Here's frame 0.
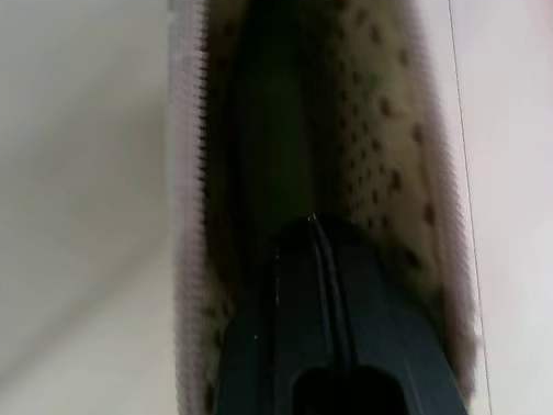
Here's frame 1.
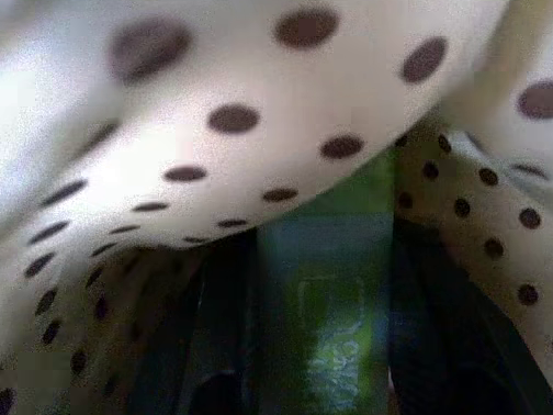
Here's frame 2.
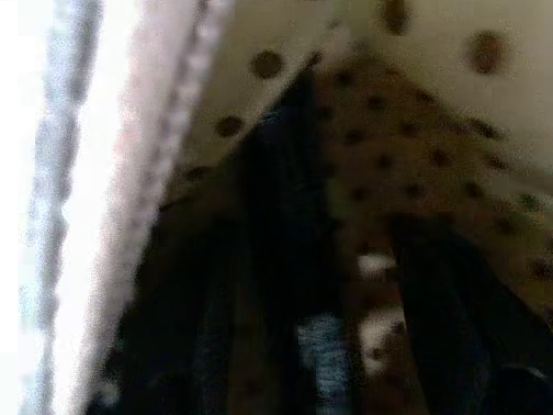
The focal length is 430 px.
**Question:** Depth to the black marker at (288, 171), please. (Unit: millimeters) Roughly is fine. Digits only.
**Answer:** 91

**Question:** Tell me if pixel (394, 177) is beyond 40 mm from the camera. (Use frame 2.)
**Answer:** Yes.

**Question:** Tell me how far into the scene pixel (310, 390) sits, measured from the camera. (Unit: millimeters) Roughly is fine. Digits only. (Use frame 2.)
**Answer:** 95

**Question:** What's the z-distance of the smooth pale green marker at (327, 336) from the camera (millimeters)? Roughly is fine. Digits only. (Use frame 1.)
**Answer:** 78

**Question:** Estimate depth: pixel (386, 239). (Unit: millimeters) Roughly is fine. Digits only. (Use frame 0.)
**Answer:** 79

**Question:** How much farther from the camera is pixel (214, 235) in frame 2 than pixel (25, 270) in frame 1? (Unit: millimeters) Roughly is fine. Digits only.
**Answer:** 26

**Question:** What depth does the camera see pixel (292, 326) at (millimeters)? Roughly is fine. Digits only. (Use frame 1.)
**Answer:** 78

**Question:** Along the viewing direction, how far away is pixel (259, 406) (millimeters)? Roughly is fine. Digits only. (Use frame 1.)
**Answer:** 77

